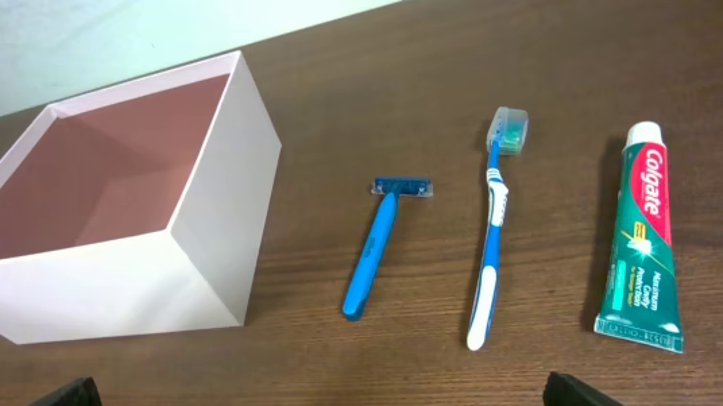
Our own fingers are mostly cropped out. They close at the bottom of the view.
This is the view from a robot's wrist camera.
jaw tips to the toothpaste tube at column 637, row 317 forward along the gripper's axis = 0.10 meters.
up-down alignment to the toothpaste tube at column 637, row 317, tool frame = 0.05 meters down.
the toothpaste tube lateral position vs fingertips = 0.15 meters to the right.
